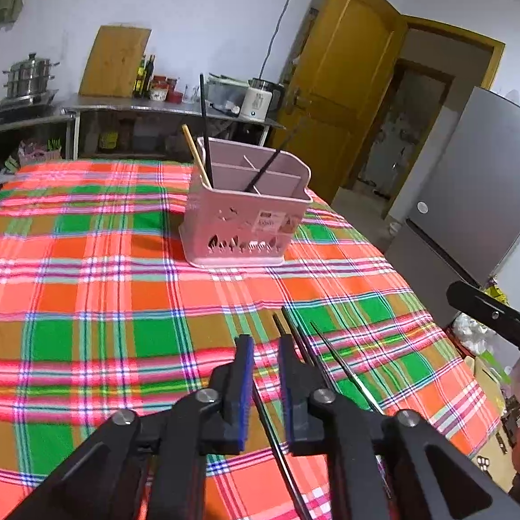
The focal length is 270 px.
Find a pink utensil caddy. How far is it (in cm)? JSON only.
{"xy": [246, 214], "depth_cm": 32.2}
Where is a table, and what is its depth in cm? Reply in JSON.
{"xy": [48, 317], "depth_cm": 20.9}
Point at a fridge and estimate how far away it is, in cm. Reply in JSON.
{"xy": [480, 192], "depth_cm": 85.9}
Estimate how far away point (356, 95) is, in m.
1.609
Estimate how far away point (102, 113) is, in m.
1.108
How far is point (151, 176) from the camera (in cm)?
51.1
